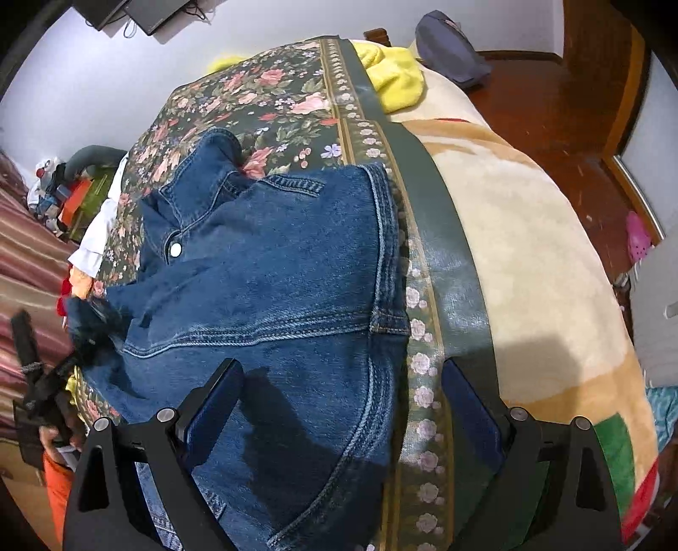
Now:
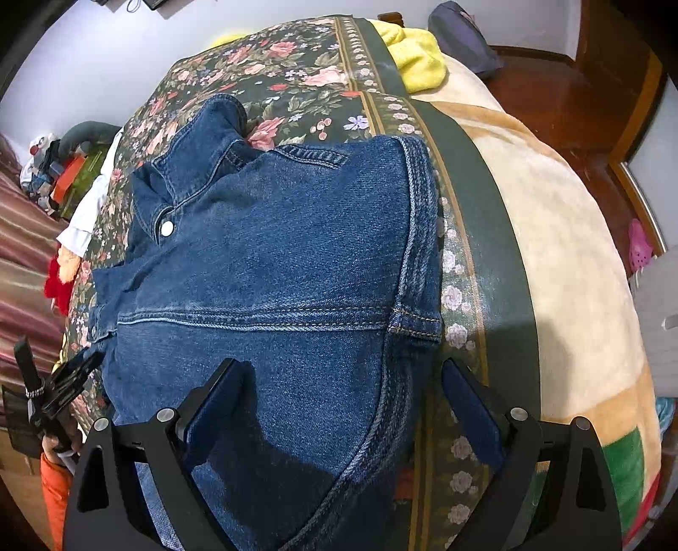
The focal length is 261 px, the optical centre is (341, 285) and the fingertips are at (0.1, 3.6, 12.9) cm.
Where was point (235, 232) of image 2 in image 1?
[235, 253]
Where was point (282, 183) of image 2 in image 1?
[271, 209]
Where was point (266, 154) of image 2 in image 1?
[256, 184]
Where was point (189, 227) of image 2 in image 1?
[195, 249]
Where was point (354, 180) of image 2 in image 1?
[330, 207]
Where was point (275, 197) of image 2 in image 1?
[266, 224]
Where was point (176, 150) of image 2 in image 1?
[180, 179]
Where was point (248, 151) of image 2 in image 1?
[242, 181]
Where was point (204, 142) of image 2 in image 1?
[203, 173]
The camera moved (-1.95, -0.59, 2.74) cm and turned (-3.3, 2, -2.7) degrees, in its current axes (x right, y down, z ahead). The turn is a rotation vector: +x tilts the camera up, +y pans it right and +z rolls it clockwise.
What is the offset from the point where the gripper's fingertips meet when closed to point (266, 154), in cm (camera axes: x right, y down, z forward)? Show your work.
Same point in image 1: (256, 184)
Lens distortion: large, but it mostly cancels out here
Without the rotation = (256, 184) rotated by (3.3, -2, 2.7) degrees = (249, 161)
Parallax in x = 249 - 266 = -17 px
Pixels from centre = 249 - 341 = -92 px
Depth = (focal length × move right - pixels from centre × move ahead) / parallax = (261 × (-1.95) - (-92) × 2.74) / (-17) = (-508.95 - (-252.08)) / (-17) = -256.87 / (-17) = 15.1 cm
Right of the camera ≈ -5.0 cm
Down from the camera ≈ -8.6 cm
From the fingertips = (right, down, depth) - fingertips = (-5.0, -8.6, 15.1) - (0.1, 3.6, 12.9) = (-5.1, -12.2, 2.2) cm
Between the fingers? no
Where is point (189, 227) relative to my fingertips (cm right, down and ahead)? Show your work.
Same point in image 1: (195, 249)
Lens distortion: too large to triangulate
Estimated depth ≈ 20.4 cm
Right of the camera ≈ -13.9 cm
Down from the camera ≈ -5.3 cm
From the fingertips = (right, down, depth) - fingertips = (-13.9, -5.3, 20.4) - (0.1, 3.6, 12.9) = (-14.0, -8.9, 7.5) cm
Between the fingers? no
